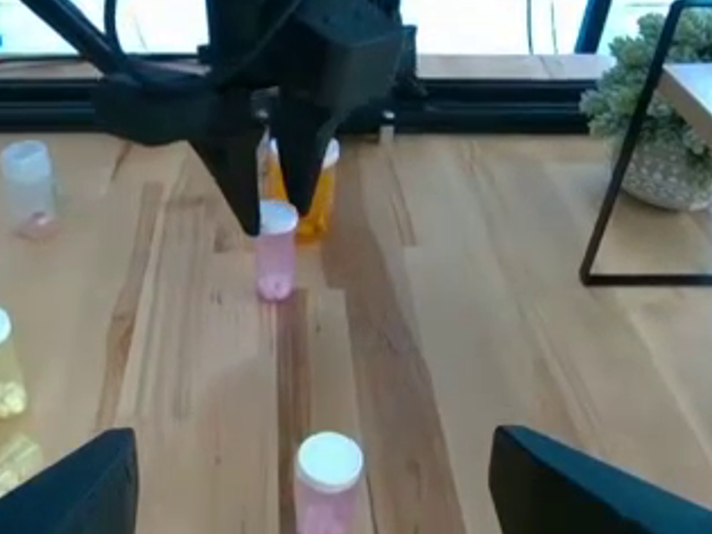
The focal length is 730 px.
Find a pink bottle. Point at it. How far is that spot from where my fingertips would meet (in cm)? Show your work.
Where the fingertips would meet: at (327, 456), depth ~ 10.9 cm
Pink bottle: at (328, 453), depth ~ 30.1 cm
Forward = object depth - fingertip depth = 30.1 - 10.9 = 19.2 cm
Right of the fingertips ~ 1.9 cm
Down from the fingertips ~ 3.2 cm
Straight-line distance = sqrt(forward**2 + right**2 + down**2) = sqrt(19.2**2 + 1.9**2 + 3.2**2) = 19.6 cm
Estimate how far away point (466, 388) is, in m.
0.41
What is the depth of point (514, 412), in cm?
40.0
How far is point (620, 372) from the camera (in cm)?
42.4
